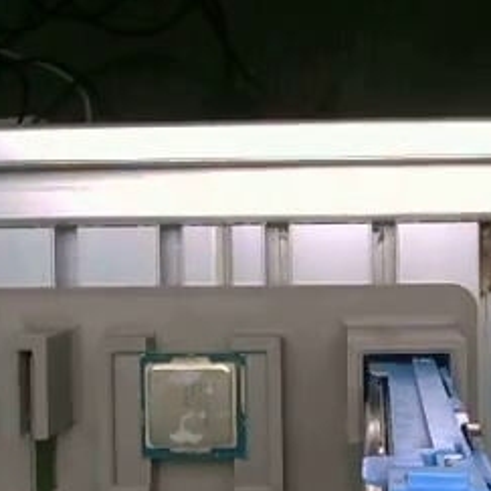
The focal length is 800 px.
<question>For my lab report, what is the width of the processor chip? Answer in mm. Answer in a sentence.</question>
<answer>The processor chip has a width of 35 mm.</answer>
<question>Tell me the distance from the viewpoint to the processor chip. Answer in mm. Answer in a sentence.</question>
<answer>Seen from the camera, the processor chip lies at a depth of 278 mm.</answer>
